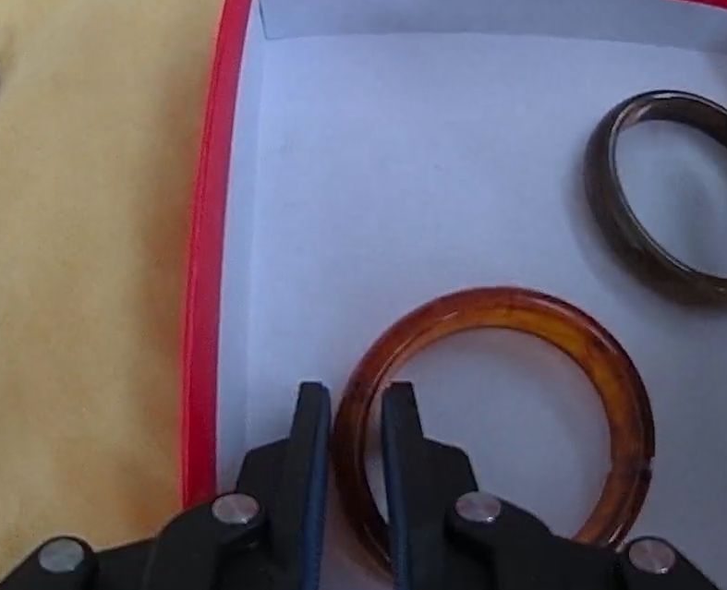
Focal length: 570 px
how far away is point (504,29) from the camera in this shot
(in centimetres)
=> Somewhere near 17.4cm.
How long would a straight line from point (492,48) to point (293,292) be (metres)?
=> It comes to 0.107m.
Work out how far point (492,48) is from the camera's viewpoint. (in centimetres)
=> Somewhere near 17.4cm.
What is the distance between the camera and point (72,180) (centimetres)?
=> Estimated at 15.4cm.
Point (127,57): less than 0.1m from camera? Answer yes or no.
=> no
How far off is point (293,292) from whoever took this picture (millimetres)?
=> Its depth is about 141mm.
